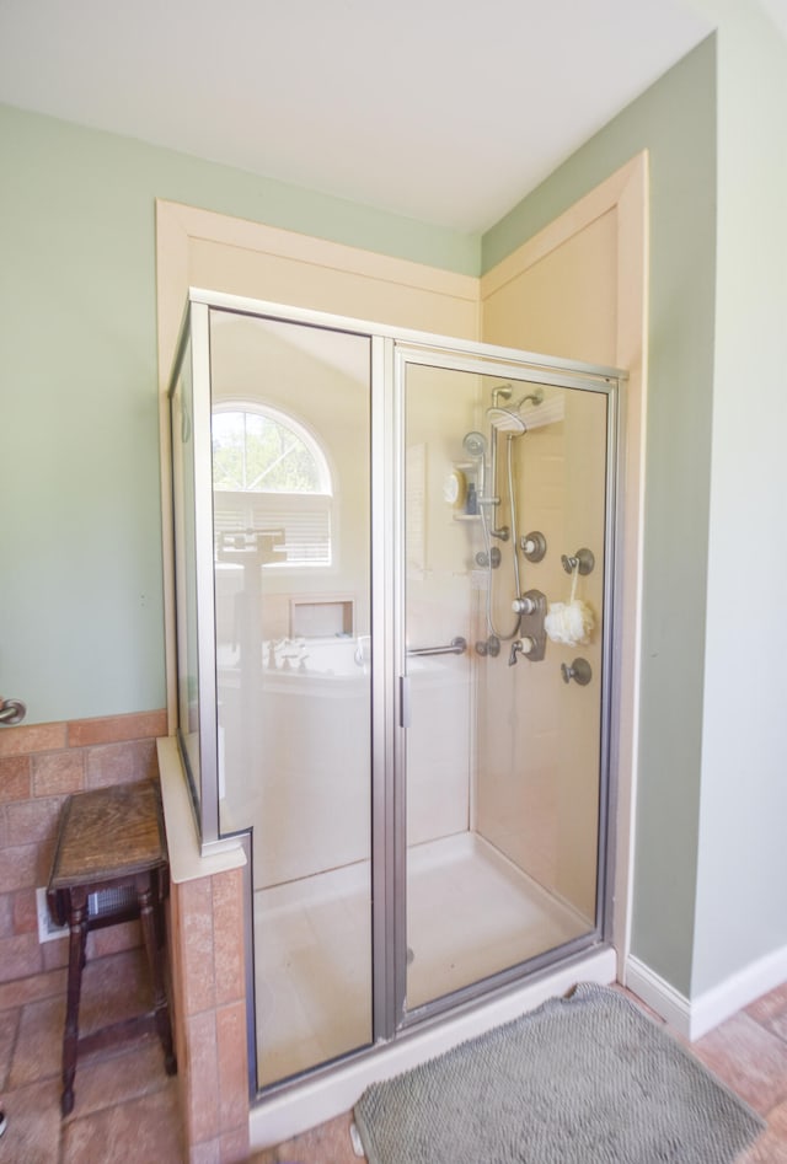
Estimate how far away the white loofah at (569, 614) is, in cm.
179.0
